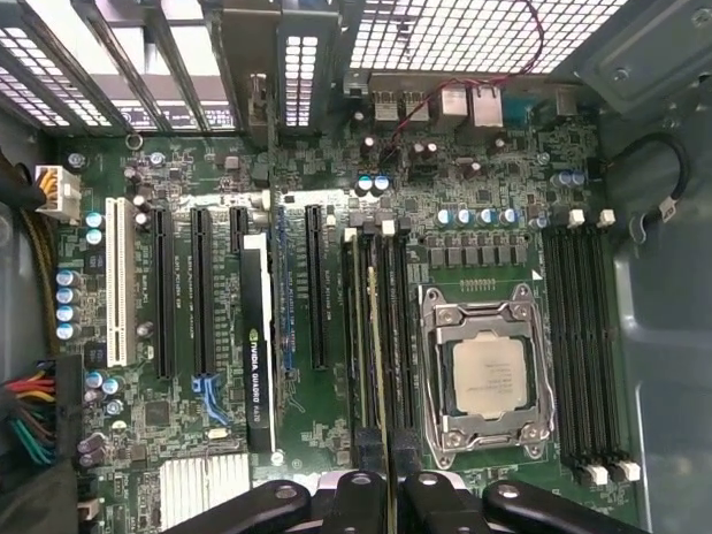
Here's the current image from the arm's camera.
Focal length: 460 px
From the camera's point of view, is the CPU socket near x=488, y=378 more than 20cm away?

yes

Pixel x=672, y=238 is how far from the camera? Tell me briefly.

Estimated at 24.5cm.

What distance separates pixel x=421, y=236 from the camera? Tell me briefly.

26.8cm, roughly.

